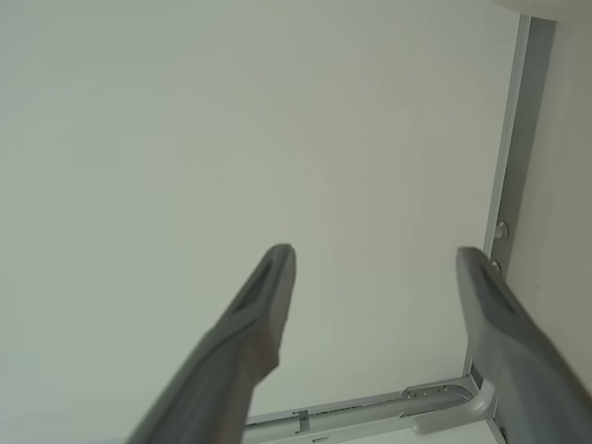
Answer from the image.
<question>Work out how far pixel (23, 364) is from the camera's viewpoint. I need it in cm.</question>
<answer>87.8</answer>
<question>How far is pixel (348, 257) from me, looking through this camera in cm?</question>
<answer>82.0</answer>
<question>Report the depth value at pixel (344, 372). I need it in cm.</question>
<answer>97.0</answer>
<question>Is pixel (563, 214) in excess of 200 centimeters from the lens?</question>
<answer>nope</answer>
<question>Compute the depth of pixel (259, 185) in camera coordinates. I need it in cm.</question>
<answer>74.6</answer>
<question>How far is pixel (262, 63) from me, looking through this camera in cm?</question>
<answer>66.0</answer>
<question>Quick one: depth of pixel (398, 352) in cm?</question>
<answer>94.7</answer>
